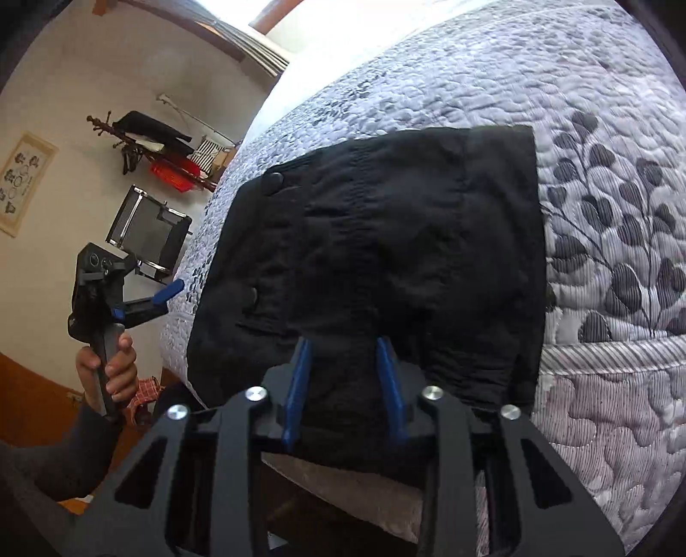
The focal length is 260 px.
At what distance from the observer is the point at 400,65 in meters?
0.34

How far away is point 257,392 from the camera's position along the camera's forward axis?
0.07m

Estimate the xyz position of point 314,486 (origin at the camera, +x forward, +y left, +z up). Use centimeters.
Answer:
(16.7, 2.5, -17.0)

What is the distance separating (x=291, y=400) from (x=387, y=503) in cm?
12.8

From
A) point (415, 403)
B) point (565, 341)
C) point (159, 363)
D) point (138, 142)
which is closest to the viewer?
point (415, 403)

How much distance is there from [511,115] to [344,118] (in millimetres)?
292

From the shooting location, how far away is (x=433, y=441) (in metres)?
0.06

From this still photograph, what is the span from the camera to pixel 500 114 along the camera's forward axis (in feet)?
0.54

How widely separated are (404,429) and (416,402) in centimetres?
1.3

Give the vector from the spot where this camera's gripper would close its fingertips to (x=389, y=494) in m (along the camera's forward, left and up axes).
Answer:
(0.000, -0.029, -0.105)

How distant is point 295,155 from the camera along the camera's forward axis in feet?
1.47

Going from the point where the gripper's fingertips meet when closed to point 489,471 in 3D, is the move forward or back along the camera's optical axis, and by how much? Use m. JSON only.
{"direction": "back", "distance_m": 0.077}

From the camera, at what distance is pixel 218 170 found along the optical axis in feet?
7.02

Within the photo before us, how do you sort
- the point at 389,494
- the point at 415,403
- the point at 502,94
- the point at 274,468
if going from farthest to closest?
1. the point at 274,468
2. the point at 502,94
3. the point at 389,494
4. the point at 415,403

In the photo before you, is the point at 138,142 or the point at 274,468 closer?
the point at 274,468

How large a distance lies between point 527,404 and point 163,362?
2.602 ft

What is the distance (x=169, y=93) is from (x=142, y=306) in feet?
9.11

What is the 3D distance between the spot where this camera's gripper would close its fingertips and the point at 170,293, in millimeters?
282

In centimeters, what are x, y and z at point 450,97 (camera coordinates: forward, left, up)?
(21.9, -11.6, 20.0)

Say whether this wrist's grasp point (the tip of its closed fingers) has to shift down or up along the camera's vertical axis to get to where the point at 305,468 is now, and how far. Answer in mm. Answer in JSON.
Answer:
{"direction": "down", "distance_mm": 123}

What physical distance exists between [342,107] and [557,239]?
0.43 m

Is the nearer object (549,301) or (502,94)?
(549,301)

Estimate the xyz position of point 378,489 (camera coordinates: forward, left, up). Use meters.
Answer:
(0.136, -0.023, -0.141)

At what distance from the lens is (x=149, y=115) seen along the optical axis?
1.62m

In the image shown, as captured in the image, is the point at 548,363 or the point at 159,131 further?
the point at 159,131

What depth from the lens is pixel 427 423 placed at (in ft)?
0.22

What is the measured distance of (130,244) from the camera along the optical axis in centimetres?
132.8
